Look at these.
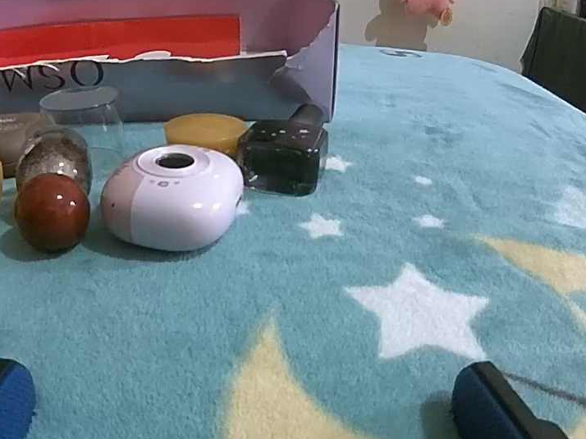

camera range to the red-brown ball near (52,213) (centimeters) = 15.4
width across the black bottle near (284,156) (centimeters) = 3.6
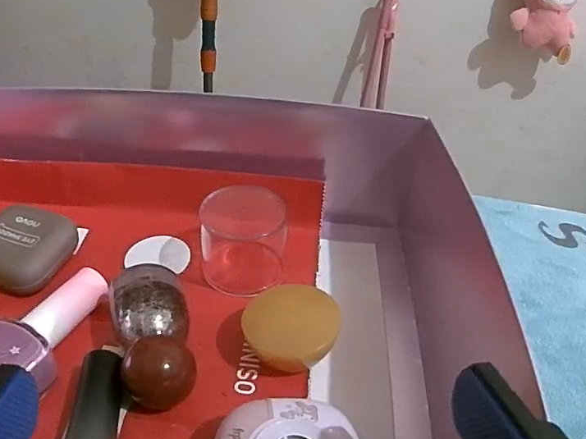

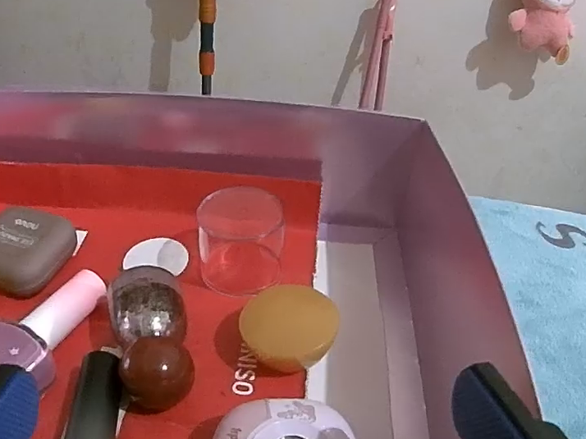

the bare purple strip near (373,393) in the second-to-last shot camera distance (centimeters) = 18.3
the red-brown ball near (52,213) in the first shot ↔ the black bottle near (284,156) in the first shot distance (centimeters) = 9.2
